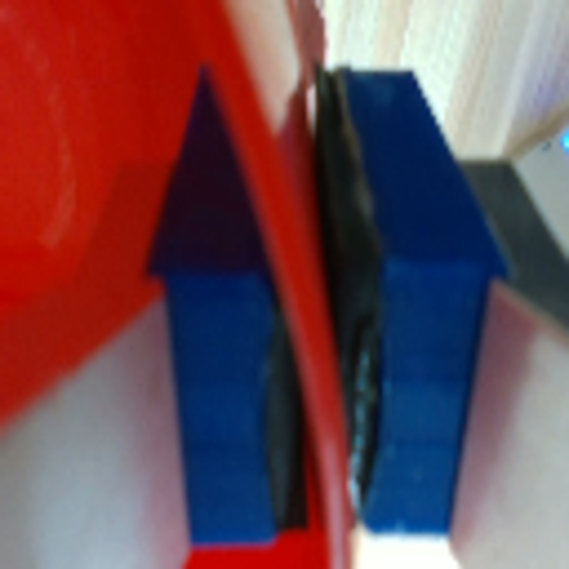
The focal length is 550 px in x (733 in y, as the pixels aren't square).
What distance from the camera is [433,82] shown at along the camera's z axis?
0.634m

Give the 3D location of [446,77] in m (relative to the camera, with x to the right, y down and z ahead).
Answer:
(0.184, -0.176, 0.631)

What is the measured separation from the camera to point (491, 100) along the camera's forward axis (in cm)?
64.1

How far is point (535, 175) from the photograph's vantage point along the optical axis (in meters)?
0.632

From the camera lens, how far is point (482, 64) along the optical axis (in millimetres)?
625

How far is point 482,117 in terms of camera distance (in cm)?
64.9

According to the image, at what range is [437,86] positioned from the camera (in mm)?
635

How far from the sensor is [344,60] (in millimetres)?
627

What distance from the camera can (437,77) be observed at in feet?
2.072

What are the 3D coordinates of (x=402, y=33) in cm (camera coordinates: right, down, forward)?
(13.0, -20.8, 61.3)

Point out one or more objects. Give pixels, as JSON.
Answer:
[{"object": "orange-red bowl", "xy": [100, 202]}]
